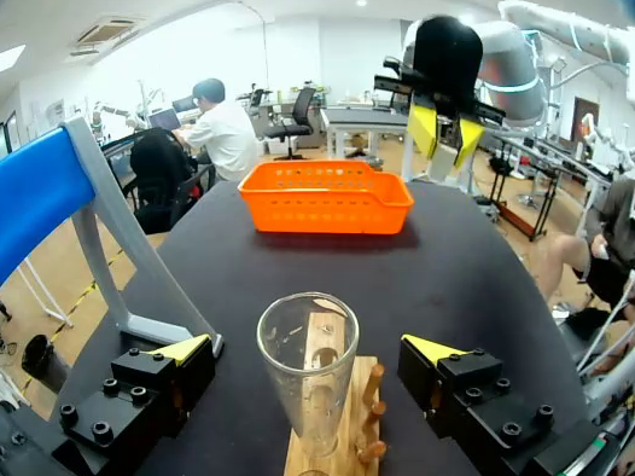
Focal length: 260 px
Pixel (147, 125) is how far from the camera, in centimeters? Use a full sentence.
Seen from the camera, pixel (147, 125) lies at a depth of 203.4 cm.

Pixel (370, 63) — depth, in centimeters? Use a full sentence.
The z-distance from the camera to pixel (370, 63) is 409.5 cm.

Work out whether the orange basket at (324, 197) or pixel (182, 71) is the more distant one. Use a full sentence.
In terms of distance to the camera, between the orange basket at (324, 197) and pixel (182, 71) the larger belongs to pixel (182, 71).

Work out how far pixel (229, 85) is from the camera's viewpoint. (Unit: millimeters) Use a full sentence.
In camera coordinates, pixel (229, 85) has a depth of 4372 mm.

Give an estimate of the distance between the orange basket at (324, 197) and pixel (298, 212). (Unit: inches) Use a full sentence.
Measured in 3D, the distance from the orange basket at (324, 197) to pixel (298, 212) is 2.1 in.

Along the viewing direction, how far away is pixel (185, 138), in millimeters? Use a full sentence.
In camera coordinates, pixel (185, 138) has a depth of 1433 mm.

